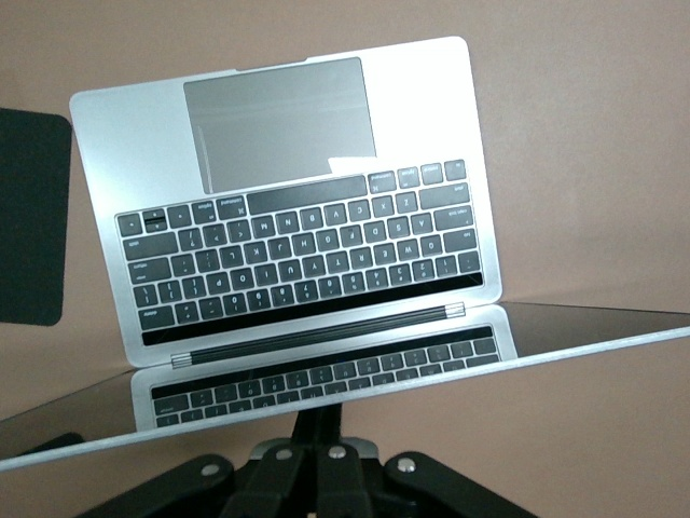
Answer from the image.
- the laptop at (x=291, y=205) depth from viewpoint: 32 centimetres
- sensor-to-surface at (x=212, y=398) distance: 27 centimetres
- dist the laptop at (x=291, y=205) to the surface at (x=291, y=240): 3 centimetres
- measured depth of the surface at (x=265, y=134): 32 centimetres
- sensor-to-surface at (x=519, y=54) distance: 33 centimetres
- range to the surface at (x=126, y=205): 31 centimetres
- range to the surface at (x=278, y=85): 32 centimetres
